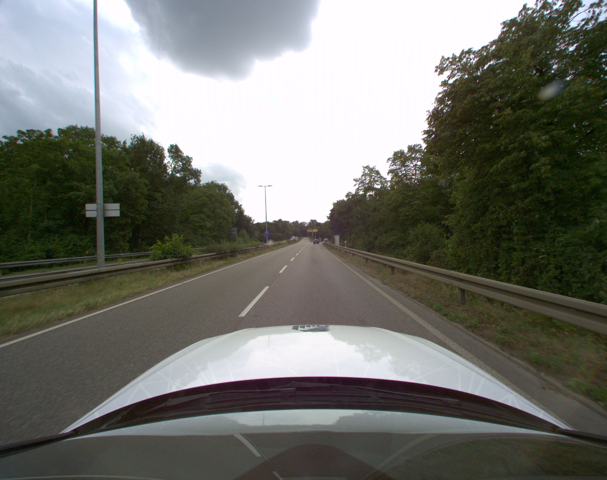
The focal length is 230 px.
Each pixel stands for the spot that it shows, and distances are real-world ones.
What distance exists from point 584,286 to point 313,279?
22.5 ft

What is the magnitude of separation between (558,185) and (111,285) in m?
13.3

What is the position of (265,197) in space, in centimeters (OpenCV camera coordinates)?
(-681, -659, 3698)

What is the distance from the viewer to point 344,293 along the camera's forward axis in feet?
20.4

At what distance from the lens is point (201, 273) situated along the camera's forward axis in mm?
10331

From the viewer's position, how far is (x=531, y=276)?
6.90 meters

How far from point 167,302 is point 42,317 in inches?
79.4

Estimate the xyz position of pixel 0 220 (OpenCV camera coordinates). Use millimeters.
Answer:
(-34139, -1960, 25239)

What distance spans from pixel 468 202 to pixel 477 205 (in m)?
1.22

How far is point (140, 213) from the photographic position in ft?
85.1

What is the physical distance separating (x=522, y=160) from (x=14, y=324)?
12.9 metres

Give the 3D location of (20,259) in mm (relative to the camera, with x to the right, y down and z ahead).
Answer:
(-22600, 1625, 17898)

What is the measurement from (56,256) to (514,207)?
31088 mm

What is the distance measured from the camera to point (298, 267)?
12220 mm

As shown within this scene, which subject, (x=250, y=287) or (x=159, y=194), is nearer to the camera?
(x=250, y=287)

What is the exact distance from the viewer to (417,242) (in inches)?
692

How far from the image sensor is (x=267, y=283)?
7.90 m

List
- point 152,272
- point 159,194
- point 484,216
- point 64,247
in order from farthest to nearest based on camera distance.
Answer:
point 159,194, point 64,247, point 152,272, point 484,216

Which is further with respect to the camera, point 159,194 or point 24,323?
point 159,194

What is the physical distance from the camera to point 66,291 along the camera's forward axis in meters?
5.66

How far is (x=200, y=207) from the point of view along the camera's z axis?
48.6 meters

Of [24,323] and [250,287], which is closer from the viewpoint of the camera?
[24,323]

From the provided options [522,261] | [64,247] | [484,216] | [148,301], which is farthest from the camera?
[64,247]
